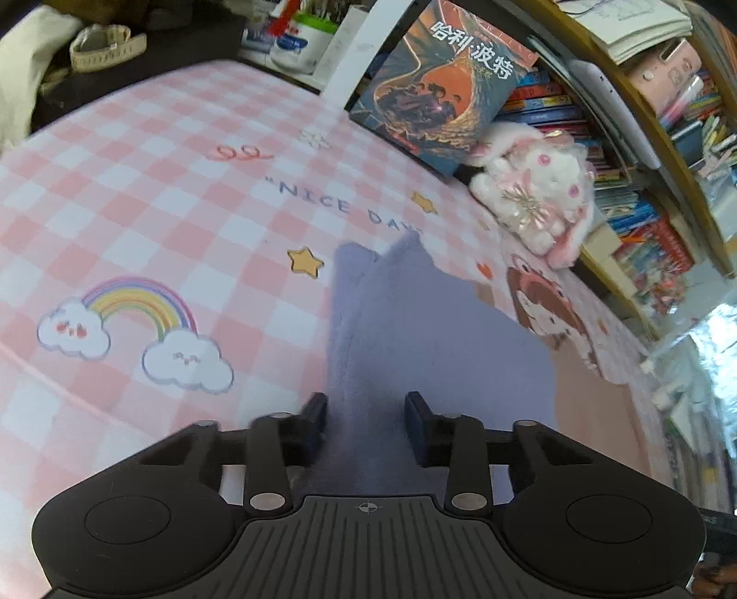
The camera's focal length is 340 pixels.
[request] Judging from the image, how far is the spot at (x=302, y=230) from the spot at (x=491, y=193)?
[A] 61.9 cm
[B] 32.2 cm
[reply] B
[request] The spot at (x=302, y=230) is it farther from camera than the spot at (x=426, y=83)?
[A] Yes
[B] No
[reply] B
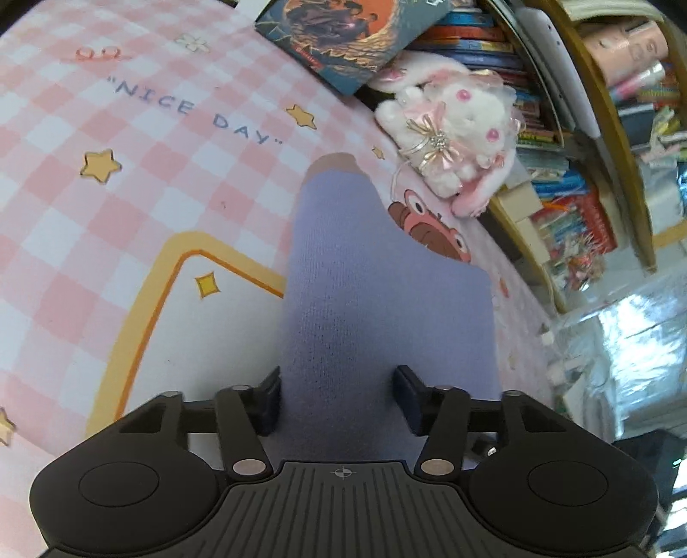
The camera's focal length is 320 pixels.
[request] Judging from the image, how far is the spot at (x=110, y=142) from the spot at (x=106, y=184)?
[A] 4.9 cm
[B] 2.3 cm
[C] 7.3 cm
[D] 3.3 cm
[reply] D
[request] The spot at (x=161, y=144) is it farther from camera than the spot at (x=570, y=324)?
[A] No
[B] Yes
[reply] A
